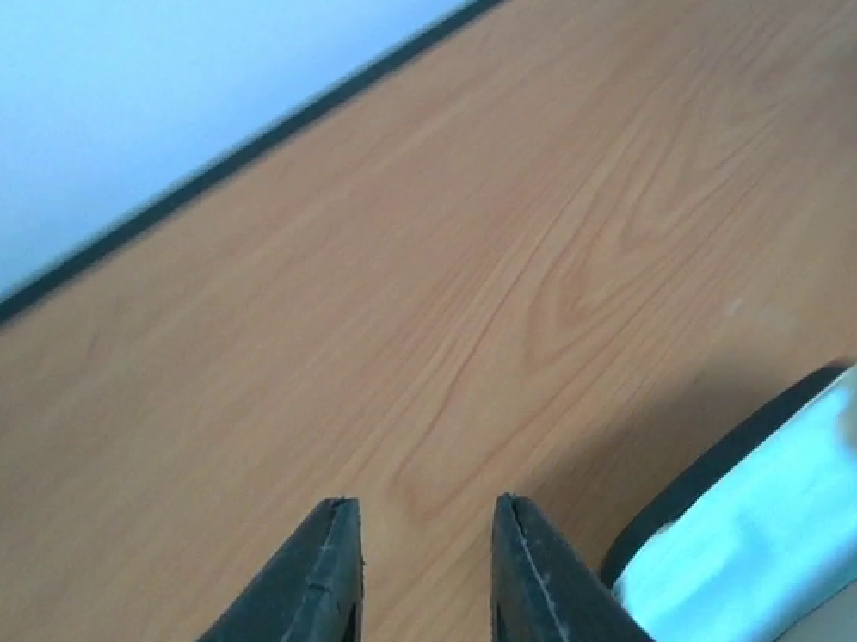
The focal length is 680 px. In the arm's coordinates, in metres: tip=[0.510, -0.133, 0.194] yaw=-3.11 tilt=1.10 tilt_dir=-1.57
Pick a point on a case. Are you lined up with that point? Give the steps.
Case: at (732, 451)
Spot straight below the gripper: below the picture
Gap right in the picture ≈ 0.122 m
Gap up in the picture ≈ 0.078 m
Picture right, in the arm's axes = (cos(yaw), sin(yaw)) = (cos(-3.11), sin(-3.11)) = (-1.000, -0.032)
Picture up, in the arm's axes = (-sin(yaw), cos(yaw)) = (0.032, -1.000)
Move = gap right × picture right + gap up × picture up = 0.122 × (-1.000, -0.032) + 0.078 × (0.032, -1.000) = (-0.120, -0.082) m
New position = tip + move = (0.510, -0.133) + (-0.120, -0.082) = (0.390, -0.215) m
Length of the move = √((-0.120)² + (-0.082)²) = 0.145 m
Lined up (within 0.02 m)? 0.145 ≥ 0.02, so no
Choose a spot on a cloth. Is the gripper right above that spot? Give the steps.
Cloth: at (766, 525)
Spot straight below the gripper: below the picture
Gap right in the picture ≈ 0.145 m
Gap up in the picture ≈ 0.062 m
Picture right, in the arm's axes = (cos(yaw), sin(yaw)) = (cos(-3.11), sin(-3.11)) = (-1.000, -0.032)
Picture up, in the arm's axes = (-sin(yaw), cos(yaw)) = (0.032, -1.000)
Move = gap right × picture right + gap up × picture up = 0.145 × (-1.000, -0.032) + 0.062 × (0.032, -1.000) = (-0.143, -0.067) m
New position = tip + move = (0.510, -0.133) + (-0.143, -0.067) = (0.367, -0.200) m
Length of the move = √((-0.143)² + (-0.067)²) = 0.158 m
Lined up (within 0.02 m)? 0.158 ≥ 0.02, so no
